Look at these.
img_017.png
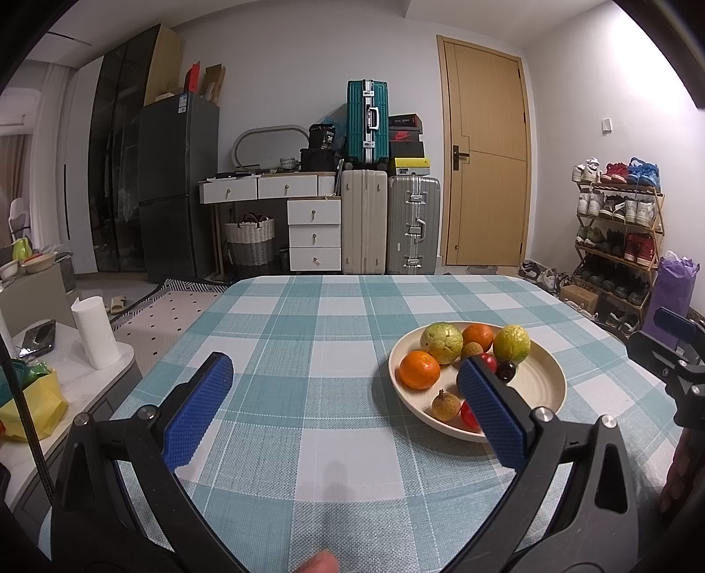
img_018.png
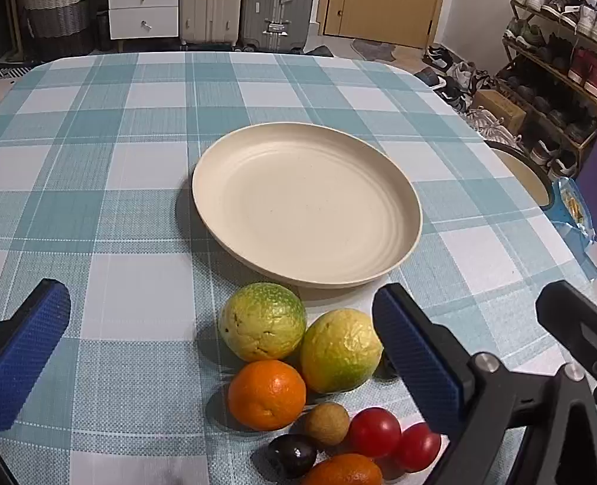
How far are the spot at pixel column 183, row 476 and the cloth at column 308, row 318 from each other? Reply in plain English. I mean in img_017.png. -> That's roughly 1.1 feet.
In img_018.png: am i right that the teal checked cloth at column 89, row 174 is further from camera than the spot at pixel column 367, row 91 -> no
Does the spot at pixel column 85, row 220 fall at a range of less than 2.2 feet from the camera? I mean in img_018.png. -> yes
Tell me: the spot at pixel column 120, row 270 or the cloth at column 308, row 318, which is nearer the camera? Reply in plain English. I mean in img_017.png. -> That's the cloth at column 308, row 318.
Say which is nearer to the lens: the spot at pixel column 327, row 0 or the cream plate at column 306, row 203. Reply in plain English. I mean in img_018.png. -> Should be the cream plate at column 306, row 203.
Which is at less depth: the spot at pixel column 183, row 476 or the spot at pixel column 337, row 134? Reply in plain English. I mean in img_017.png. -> the spot at pixel column 183, row 476
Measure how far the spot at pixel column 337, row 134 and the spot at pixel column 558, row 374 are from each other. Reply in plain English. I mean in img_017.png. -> Roughly 7.7 feet.
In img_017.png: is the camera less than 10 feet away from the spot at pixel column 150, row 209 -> yes
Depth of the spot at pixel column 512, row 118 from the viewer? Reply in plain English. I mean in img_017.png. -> 6.9 feet, roughly.
